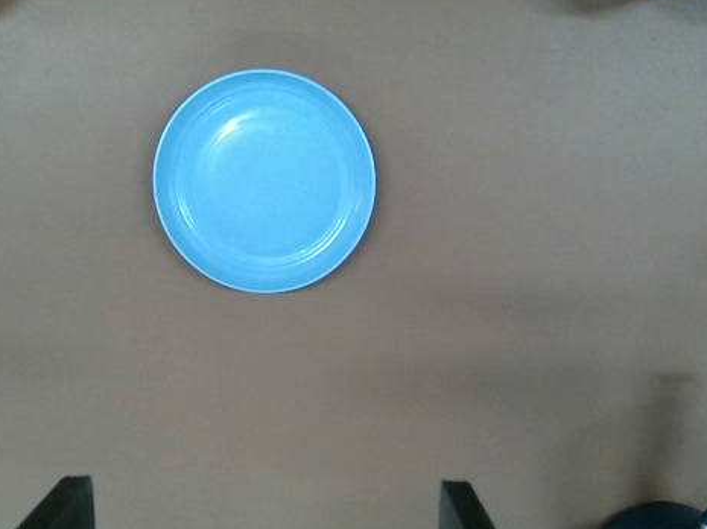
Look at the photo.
The blue plate at (265, 163): how wide (millimeters)? Tell me briefly.
=> About 198 mm, judging by the image.
How far into the scene is the blue plate at (265, 163), counting from the camera (millimeters)? Answer in a sentence.
=> It's 538 mm away.
